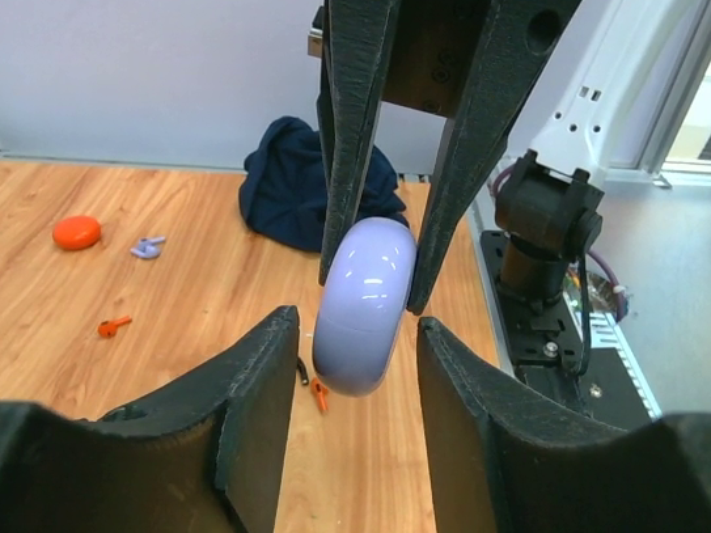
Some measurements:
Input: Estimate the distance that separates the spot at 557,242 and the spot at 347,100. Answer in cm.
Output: 35.2cm
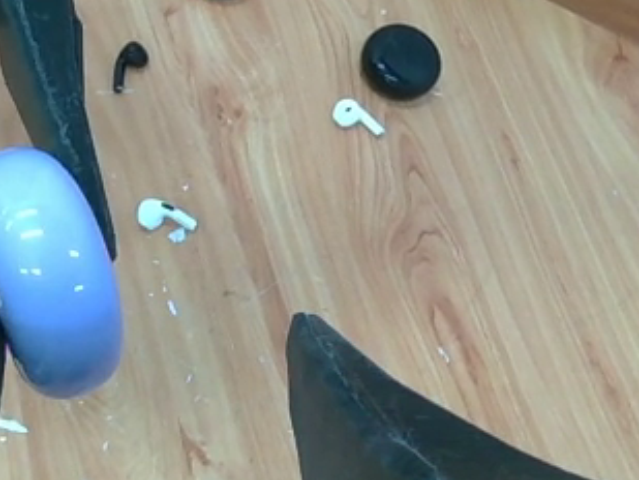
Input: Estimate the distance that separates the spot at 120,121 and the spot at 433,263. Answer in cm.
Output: 19.7cm
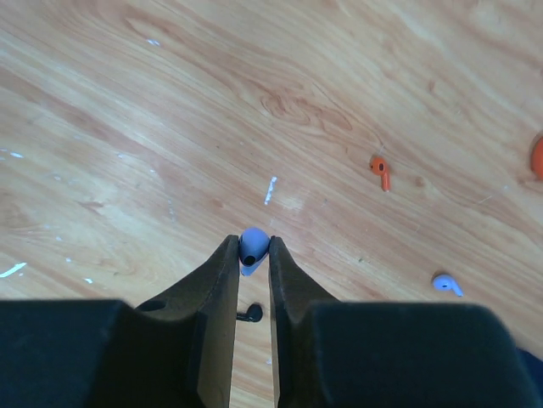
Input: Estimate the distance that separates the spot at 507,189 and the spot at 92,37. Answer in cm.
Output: 38.7cm
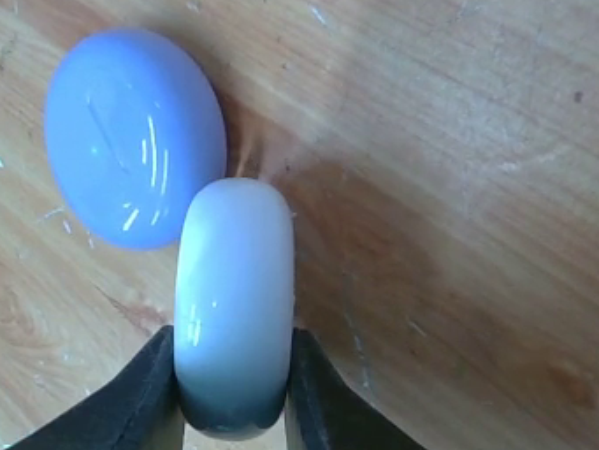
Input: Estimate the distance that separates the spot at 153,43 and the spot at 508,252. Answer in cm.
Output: 8.1cm
